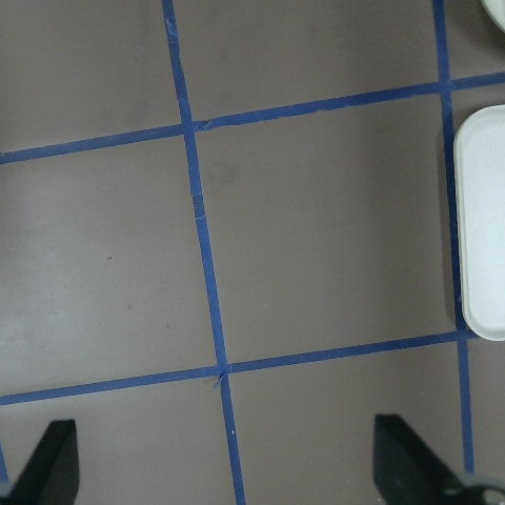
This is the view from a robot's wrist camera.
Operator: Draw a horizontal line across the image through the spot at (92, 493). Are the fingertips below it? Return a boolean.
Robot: false
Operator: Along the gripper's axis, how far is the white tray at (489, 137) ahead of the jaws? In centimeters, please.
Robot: around 30.3cm
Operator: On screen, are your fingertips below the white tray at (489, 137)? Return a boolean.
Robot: true
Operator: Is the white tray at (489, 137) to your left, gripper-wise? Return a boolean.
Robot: false
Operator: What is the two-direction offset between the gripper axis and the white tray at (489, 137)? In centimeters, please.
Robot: right 26.9cm, up 13.8cm
